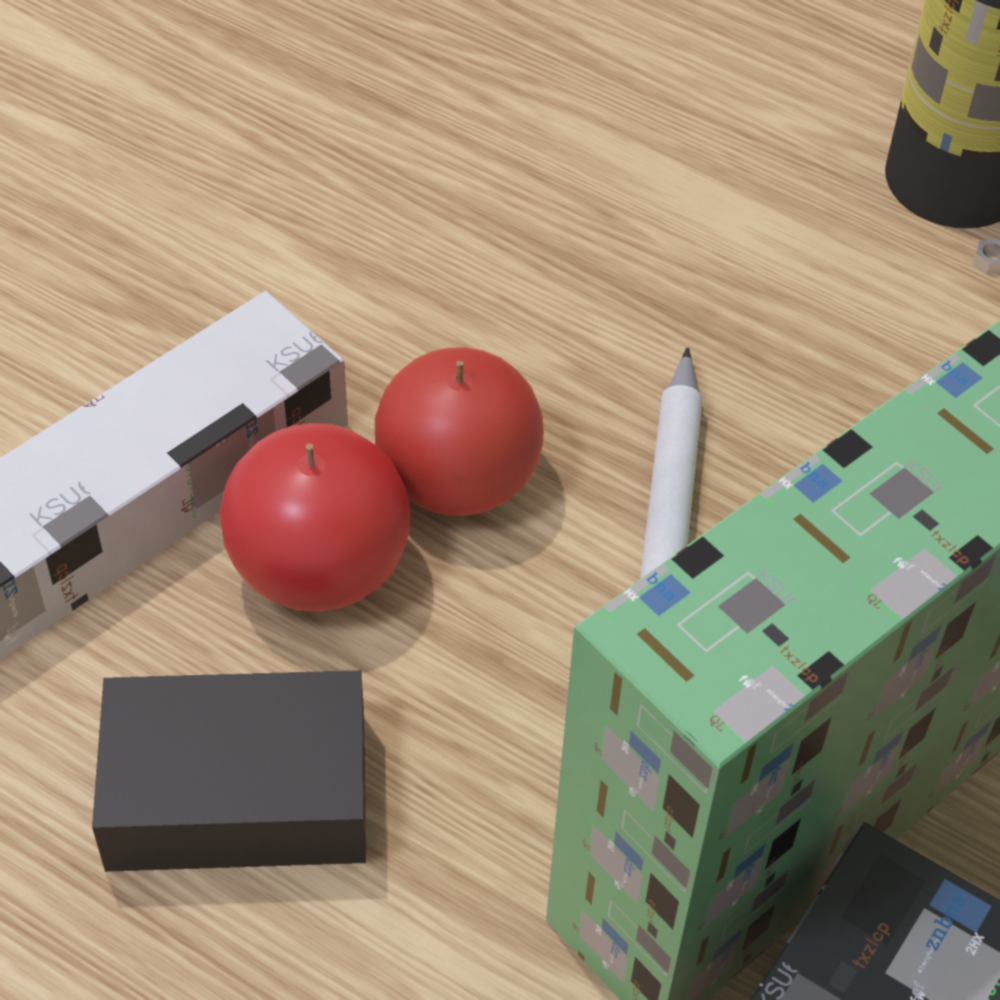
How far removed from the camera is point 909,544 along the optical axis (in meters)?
0.55

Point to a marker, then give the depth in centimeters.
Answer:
[673,468], 76.6 centimeters

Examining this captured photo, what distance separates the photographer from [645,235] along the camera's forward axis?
85.7cm

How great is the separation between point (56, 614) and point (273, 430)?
10.2 cm

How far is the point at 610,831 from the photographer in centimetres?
58.8

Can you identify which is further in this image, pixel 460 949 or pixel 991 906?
pixel 460 949

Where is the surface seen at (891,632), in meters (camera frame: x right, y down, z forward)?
(0.101, 0.034, 0.533)

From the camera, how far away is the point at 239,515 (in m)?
0.71

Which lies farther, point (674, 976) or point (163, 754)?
point (163, 754)

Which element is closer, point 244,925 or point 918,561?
point 918,561

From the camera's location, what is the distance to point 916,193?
0.86 meters

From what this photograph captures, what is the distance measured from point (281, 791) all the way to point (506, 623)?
0.12 m

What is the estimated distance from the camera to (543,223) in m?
0.86

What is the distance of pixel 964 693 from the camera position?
0.63m

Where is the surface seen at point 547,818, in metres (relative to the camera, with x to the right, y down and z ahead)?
(0.016, 0.107, 0.696)

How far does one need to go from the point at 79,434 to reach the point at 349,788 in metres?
0.17

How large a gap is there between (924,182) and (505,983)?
1.260 feet

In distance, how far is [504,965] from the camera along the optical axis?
0.67m
